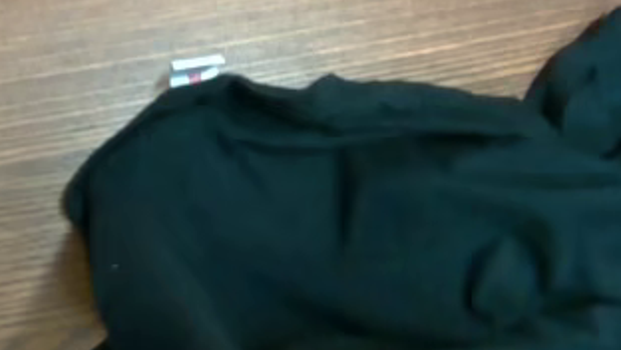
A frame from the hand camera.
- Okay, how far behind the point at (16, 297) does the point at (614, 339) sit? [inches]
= 2.8
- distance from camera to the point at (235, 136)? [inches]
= 13.6
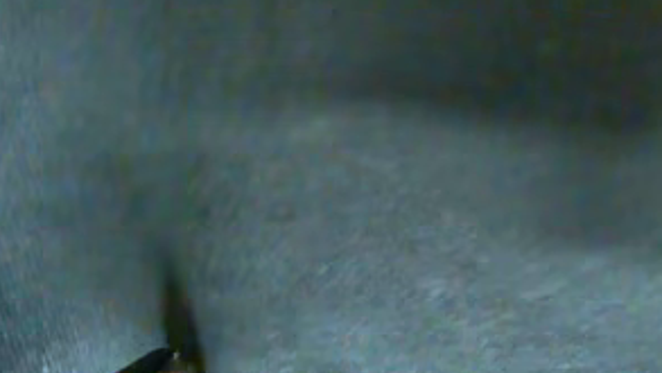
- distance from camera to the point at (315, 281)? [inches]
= 3.9
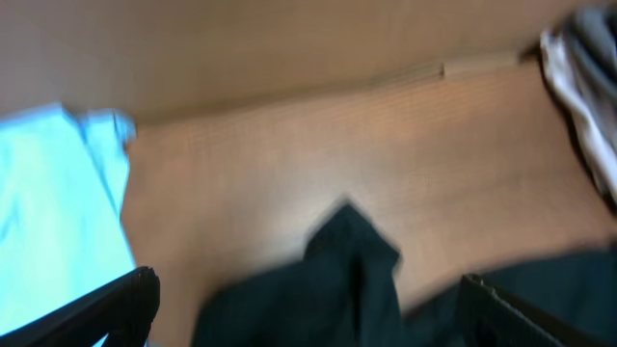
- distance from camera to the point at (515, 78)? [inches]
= 17.8
